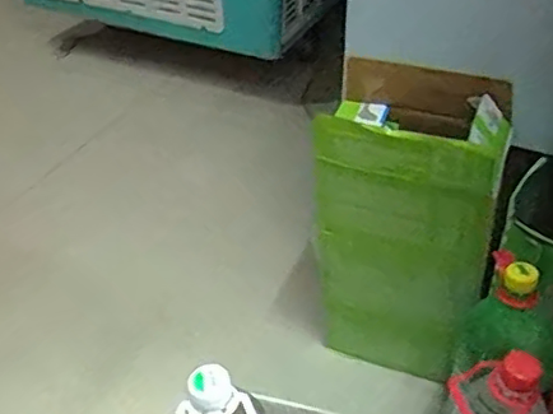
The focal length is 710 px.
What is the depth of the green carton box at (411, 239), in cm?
86.1
